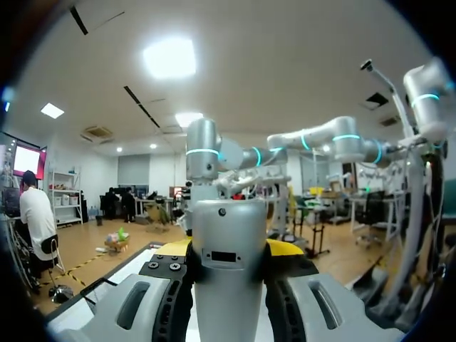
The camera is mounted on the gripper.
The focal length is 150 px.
A gripper closing on the grey cylinder located at (201, 153) needs an opening of about 9 centimetres.
